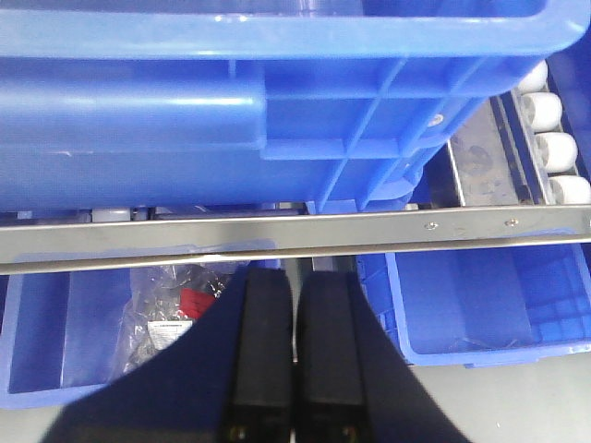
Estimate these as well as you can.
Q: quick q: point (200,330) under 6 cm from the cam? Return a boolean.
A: false
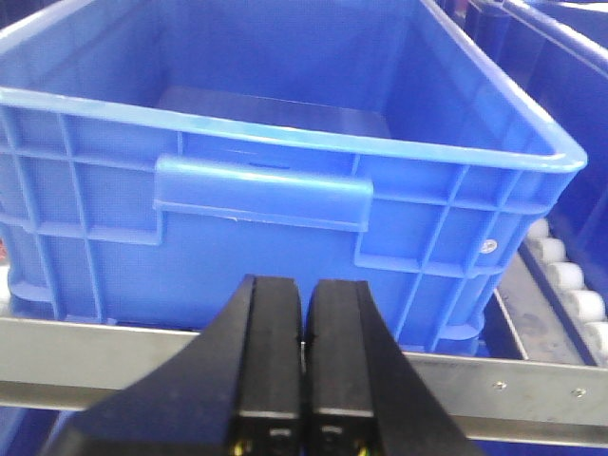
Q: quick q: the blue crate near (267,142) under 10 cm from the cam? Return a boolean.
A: false
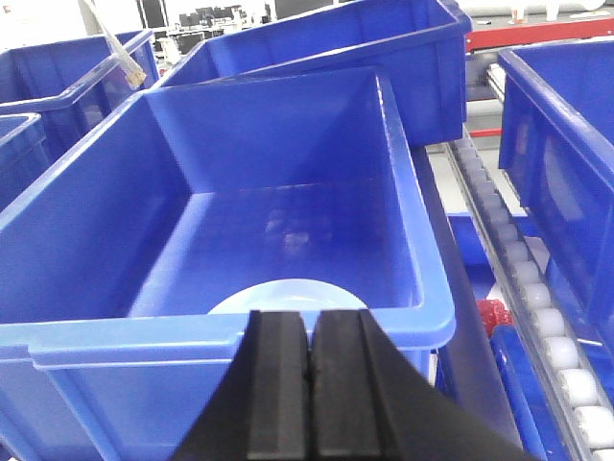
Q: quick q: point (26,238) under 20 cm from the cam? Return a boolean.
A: false
